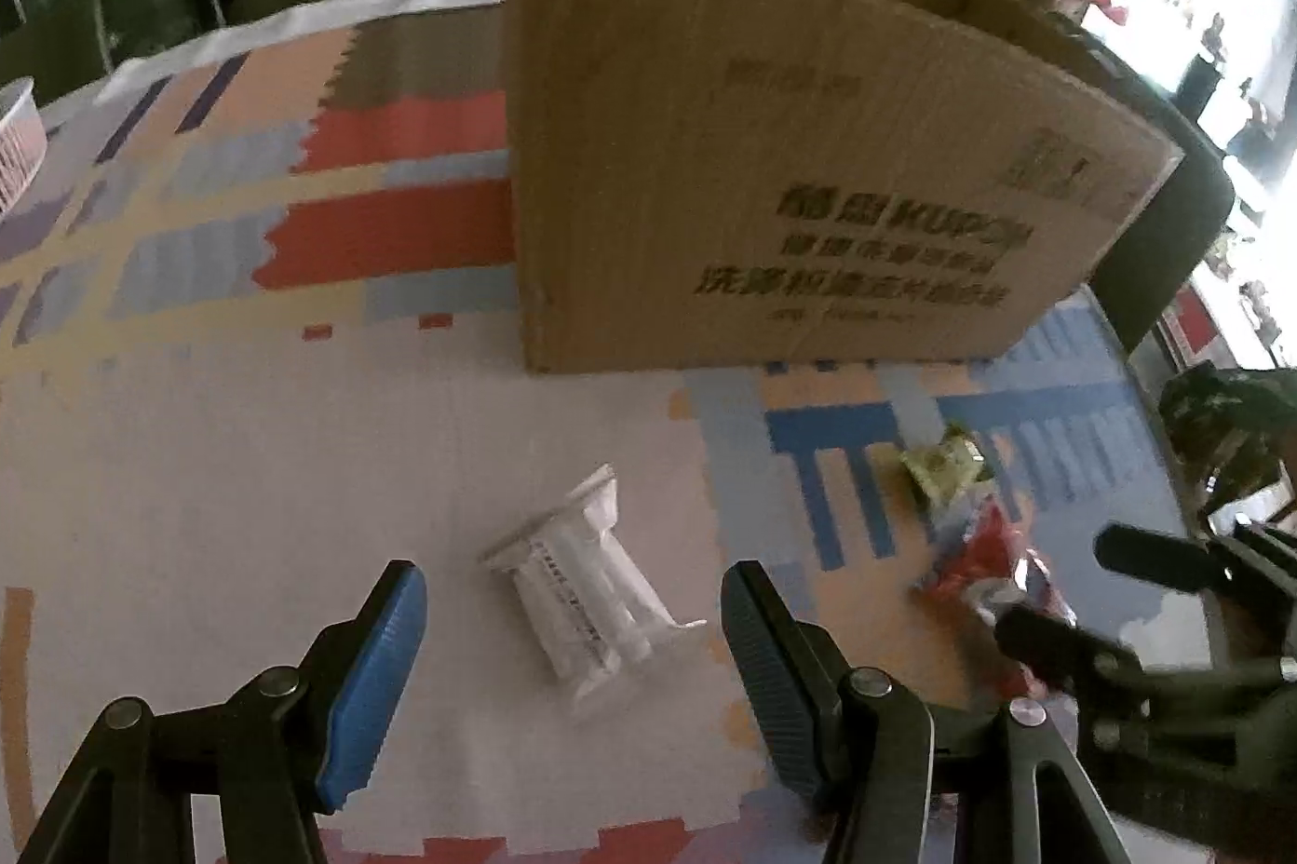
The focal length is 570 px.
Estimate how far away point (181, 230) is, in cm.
24.7
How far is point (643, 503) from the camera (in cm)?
18.8
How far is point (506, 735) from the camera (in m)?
0.151
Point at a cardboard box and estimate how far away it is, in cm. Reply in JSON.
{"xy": [790, 133], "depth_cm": 11.4}
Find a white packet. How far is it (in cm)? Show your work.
Location: (598, 616)
Edges: (546, 514), (639, 665)
Apparent size = √((639 − 546)² + (665 − 514)²) = 177 px
Actual size ≈ 4.9 cm
Depth = focal length × actual size / apparent size = 570 × 4.9 / 177 = 15.8 cm
